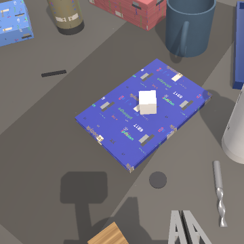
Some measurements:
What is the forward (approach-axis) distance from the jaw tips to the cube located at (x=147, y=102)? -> About 239 mm along the axis.
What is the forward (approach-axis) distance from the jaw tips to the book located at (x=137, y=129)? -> About 233 mm along the axis.
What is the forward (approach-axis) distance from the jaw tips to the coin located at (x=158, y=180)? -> About 183 mm along the axis.
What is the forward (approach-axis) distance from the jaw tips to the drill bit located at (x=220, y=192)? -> About 163 mm along the axis.
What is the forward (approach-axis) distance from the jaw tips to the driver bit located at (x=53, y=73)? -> About 335 mm along the axis.
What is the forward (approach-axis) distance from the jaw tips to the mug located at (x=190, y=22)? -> About 309 mm along the axis.
